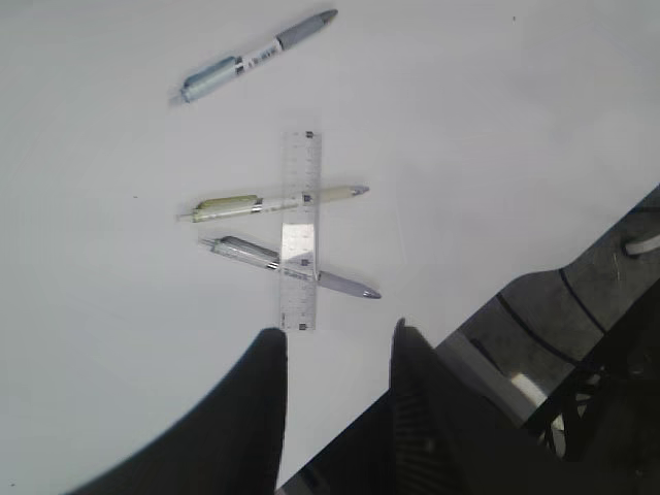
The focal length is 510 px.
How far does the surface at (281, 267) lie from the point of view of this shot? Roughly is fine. About 391 millimetres
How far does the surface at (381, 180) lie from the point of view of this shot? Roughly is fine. About 411 millimetres
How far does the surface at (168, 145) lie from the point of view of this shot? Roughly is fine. About 377 millimetres
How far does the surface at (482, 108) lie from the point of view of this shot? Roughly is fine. About 431 millimetres
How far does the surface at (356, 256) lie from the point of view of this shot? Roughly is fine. About 407 millimetres
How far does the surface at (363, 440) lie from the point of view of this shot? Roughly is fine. About 449 millimetres
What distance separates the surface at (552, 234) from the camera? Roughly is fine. About 445 millimetres
